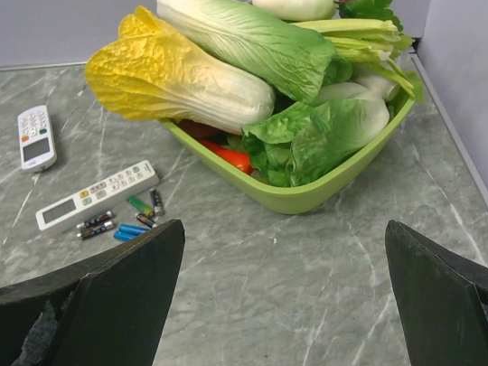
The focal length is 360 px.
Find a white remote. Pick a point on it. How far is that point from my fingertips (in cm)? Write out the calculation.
Where the fingertips would meet: at (282, 228), depth ~ 14.9 cm
White remote: at (94, 200), depth ~ 44.8 cm
Ahead = object depth - fingertip depth = 44.8 - 14.9 = 29.9 cm
Right of the fingertips ~ -24.9 cm
Down from the fingertips ~ 0.2 cm
Straight-line distance = sqrt(ahead**2 + right**2 + down**2) = sqrt(29.9**2 + (-24.9)**2 + 0.2**2) = 38.9 cm
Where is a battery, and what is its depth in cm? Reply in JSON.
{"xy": [108, 215], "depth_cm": 45.0}
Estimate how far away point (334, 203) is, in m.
0.45
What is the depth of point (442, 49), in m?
0.62
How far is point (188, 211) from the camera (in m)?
0.45
